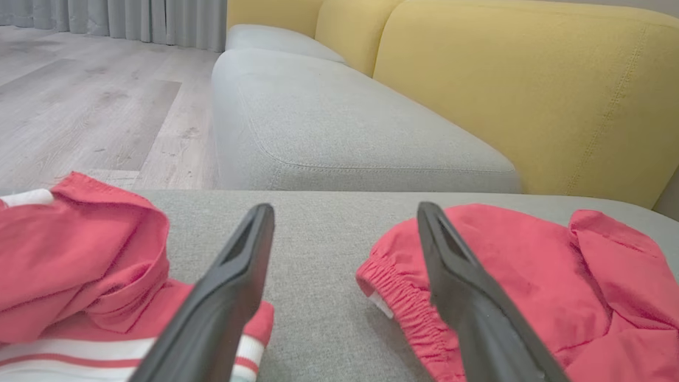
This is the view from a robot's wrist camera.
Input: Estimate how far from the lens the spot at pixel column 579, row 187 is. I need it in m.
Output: 0.704 m.
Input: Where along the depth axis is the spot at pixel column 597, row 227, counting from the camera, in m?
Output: 0.310 m.
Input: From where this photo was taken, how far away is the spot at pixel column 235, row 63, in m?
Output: 1.140 m.
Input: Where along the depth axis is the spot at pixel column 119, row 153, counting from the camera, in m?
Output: 1.175 m.
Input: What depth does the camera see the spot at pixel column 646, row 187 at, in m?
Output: 0.744 m.
